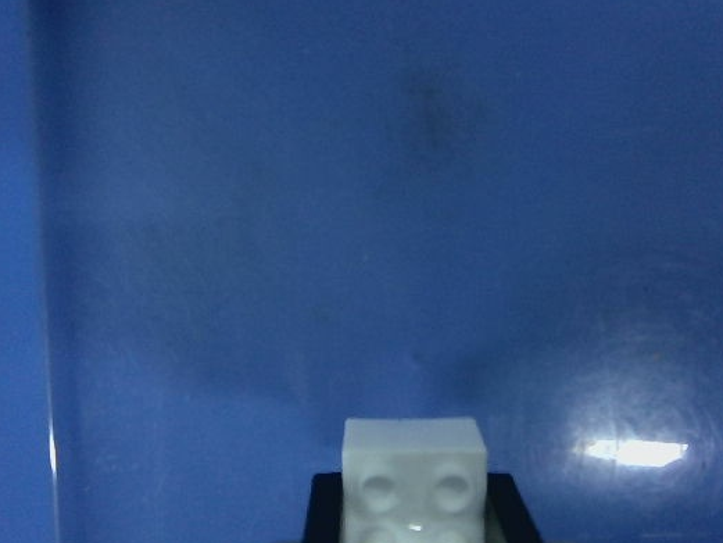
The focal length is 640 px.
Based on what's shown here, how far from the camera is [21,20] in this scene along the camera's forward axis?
17.4 centimetres

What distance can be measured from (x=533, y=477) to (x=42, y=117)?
16.8 cm

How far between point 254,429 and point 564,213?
0.343 feet

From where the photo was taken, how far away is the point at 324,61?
0.170 metres

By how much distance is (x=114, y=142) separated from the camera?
17.6cm

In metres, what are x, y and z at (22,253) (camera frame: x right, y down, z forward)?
(-0.094, -0.005, 0.180)

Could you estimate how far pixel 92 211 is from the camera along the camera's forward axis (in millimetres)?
179

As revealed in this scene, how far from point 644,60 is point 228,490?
163 millimetres

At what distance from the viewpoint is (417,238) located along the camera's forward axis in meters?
0.174

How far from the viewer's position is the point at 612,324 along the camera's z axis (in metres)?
0.173

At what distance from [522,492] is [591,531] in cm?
2.3

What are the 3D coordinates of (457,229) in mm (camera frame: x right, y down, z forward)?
(26, -11, 173)

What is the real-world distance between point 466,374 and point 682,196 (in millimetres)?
74

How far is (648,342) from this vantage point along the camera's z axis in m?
0.173

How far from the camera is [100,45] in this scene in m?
0.174

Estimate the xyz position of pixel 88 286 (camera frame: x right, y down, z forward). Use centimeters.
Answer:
(-7.7, 0.4, 18.1)

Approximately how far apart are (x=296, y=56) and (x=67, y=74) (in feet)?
0.205

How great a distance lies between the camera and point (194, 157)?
0.576 feet
